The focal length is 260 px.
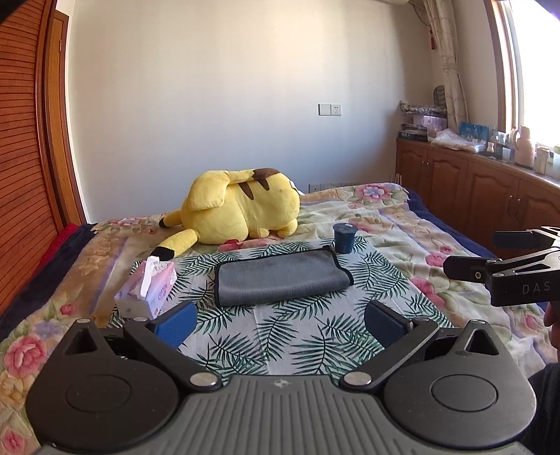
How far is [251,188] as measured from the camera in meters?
0.813

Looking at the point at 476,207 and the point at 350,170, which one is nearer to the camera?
the point at 476,207

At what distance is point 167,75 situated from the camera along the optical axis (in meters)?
1.344

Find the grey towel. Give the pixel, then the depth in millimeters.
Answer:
(282, 278), 581 millimeters

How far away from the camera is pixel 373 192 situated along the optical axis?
114.0cm

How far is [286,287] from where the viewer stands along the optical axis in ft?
1.760

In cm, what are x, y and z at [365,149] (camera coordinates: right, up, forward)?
(64.3, 71.6, 185.8)

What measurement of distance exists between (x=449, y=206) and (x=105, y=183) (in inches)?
94.23

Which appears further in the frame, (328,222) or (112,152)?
(112,152)

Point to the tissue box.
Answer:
[149,289]

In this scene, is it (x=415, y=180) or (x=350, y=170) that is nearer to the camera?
(x=415, y=180)

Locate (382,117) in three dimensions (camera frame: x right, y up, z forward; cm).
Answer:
(77.5, 97.7, 175.6)

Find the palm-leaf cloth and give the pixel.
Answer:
(298, 347)

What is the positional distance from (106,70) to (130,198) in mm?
998

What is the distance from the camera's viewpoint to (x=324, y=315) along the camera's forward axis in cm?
48.1

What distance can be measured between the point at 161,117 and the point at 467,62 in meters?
2.246

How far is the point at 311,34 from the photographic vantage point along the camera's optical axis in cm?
139.3

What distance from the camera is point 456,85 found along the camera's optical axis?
4.281 ft

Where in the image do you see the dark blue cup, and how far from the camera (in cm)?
(345,238), 67.4 cm

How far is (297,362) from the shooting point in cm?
38.4

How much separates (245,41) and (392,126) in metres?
1.280
